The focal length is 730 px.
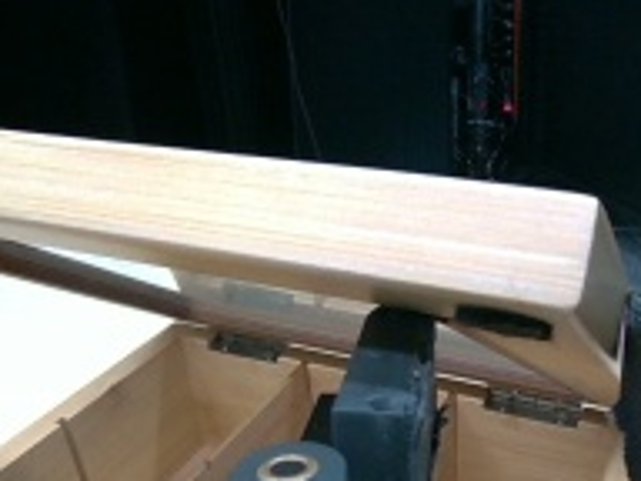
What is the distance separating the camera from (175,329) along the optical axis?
1.182 feet

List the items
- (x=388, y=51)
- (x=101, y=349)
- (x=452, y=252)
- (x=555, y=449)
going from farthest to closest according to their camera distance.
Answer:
(x=388, y=51) > (x=101, y=349) > (x=555, y=449) > (x=452, y=252)

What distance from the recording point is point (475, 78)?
6.715 feet

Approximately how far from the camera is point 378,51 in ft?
5.77

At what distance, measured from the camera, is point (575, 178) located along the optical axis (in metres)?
2.18

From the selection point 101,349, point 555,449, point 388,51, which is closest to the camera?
point 555,449

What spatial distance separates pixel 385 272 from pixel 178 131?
175.6cm

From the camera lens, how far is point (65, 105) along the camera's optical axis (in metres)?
1.57

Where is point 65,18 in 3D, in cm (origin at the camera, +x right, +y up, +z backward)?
(-46.9, 41.8, -154.1)

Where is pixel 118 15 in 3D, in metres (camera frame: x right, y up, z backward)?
(-0.394, 0.454, -1.626)

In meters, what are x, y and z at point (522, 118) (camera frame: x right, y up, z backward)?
(0.625, 0.379, -2.204)

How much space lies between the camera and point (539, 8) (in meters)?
2.06

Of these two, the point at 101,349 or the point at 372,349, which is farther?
the point at 101,349

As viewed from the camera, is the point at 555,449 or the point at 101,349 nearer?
the point at 555,449

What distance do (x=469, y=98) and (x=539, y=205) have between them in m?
2.05

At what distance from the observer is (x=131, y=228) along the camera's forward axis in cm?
9.8

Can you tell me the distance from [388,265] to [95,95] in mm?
1625

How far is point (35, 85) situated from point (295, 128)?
553mm

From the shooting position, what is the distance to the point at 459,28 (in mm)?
2012

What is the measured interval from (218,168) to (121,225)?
14 millimetres

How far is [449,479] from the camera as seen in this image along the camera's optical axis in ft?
0.99

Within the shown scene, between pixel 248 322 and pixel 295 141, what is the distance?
4.954ft
